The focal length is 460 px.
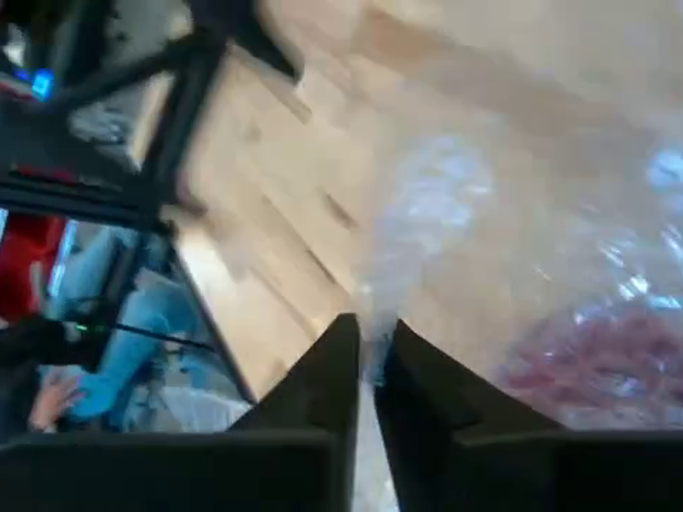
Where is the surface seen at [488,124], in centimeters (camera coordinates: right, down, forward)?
(8.3, -7.4, 26.3)

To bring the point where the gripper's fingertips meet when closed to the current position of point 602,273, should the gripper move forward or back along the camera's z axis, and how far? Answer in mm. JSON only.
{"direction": "forward", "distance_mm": 106}

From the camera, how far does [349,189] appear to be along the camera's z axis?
0.334 meters

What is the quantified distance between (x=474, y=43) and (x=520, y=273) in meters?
0.140

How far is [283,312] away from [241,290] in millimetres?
66

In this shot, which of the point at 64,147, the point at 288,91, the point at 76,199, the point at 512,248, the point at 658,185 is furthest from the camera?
the point at 76,199

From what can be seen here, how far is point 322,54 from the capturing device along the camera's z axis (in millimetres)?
374

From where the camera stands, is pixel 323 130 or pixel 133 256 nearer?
pixel 323 130

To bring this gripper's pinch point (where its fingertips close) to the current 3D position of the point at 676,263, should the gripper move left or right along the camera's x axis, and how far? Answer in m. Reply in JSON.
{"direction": "right", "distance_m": 0.133}

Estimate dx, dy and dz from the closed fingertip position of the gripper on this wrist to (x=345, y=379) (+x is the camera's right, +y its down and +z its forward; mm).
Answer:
(-6, 0, -38)

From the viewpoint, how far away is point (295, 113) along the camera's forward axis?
0.390m

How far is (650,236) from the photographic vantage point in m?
0.203

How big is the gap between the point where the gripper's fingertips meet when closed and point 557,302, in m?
0.154

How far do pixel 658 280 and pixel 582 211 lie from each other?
0.045 metres

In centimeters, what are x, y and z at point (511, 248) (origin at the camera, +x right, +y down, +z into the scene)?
(8.9, -0.4, 24.6)

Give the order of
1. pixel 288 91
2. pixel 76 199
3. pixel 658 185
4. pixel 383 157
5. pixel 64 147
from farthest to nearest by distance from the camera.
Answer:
pixel 76 199
pixel 288 91
pixel 383 157
pixel 658 185
pixel 64 147

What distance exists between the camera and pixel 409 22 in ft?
1.028

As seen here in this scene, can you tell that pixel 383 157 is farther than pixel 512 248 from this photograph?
Yes

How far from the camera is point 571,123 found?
9.13 inches

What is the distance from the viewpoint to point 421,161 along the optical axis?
29.3 cm

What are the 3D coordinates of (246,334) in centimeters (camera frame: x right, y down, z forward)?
(-8.4, 7.0, 40.6)

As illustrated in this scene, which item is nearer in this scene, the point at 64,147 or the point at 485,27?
the point at 64,147

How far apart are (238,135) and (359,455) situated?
31.2cm

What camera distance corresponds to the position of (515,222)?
246mm

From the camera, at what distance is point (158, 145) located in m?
0.548

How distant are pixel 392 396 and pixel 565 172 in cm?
19.0

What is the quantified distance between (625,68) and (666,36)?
0.019m
